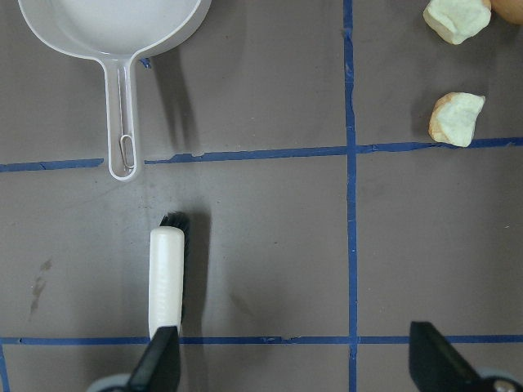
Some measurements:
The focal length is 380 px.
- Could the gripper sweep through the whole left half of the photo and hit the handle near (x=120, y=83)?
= yes
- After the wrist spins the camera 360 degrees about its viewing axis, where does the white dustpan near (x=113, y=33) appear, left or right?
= left
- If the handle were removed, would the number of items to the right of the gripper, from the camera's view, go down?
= no
